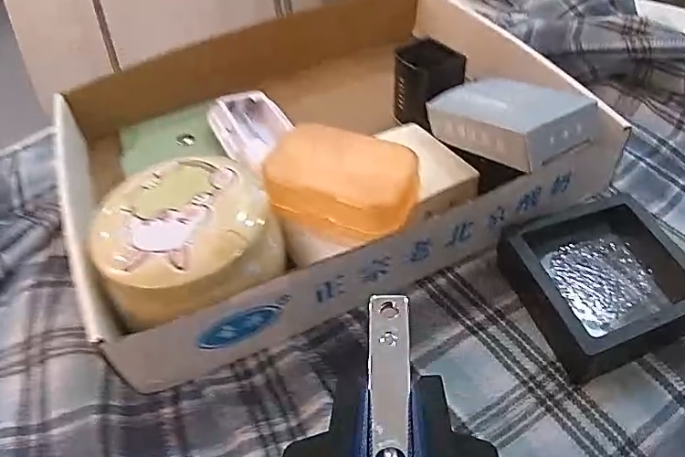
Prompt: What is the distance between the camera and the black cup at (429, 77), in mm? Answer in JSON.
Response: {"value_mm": 270}

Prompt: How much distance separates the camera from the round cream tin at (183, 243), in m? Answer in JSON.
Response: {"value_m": 0.180}

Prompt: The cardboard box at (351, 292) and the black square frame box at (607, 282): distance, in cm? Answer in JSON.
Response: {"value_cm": 10.9}

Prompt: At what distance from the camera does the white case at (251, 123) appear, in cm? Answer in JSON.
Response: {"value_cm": 27.6}

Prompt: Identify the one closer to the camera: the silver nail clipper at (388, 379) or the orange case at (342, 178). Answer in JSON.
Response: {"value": "silver nail clipper"}

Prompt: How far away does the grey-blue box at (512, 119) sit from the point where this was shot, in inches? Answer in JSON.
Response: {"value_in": 8.7}

